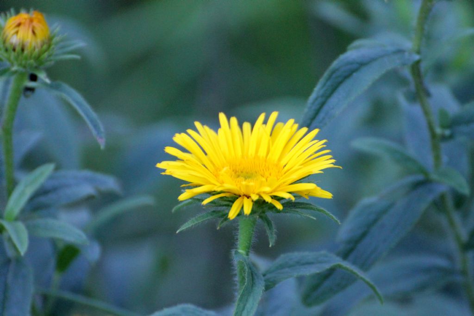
> For the green leaf seen at [371, 235], is its width over 0.9 inches? (yes/no)
No.
> What depth does the camera see the green leaf seen at [371, 235] at? Report lengths in inches. A rough figure will do. Leave out the unit.
7
